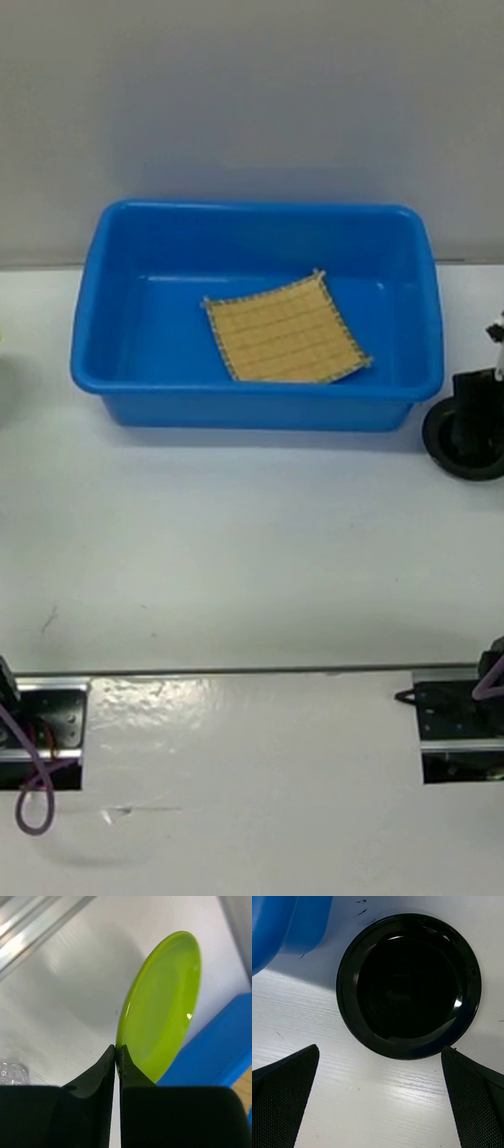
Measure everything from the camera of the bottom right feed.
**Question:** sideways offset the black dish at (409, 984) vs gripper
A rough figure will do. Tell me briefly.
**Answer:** Approximately 3cm to the right.

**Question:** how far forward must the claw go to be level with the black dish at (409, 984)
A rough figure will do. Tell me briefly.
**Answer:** Around 10cm to go.

